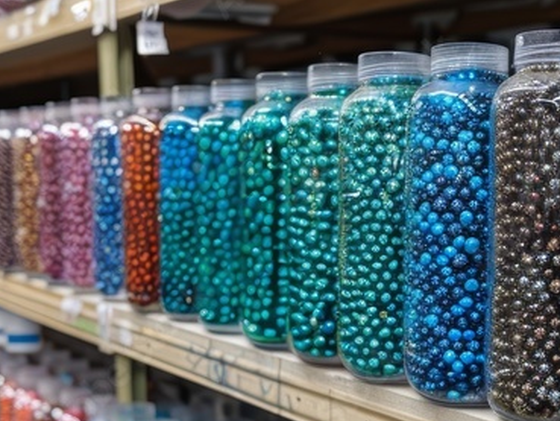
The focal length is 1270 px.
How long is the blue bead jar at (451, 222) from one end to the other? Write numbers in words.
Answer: Seventeen centimetres
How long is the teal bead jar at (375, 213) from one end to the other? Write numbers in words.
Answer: Seventeen centimetres
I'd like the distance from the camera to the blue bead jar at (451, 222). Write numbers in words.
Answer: Sixty-one centimetres
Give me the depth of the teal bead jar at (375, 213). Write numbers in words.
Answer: Sixty-six centimetres
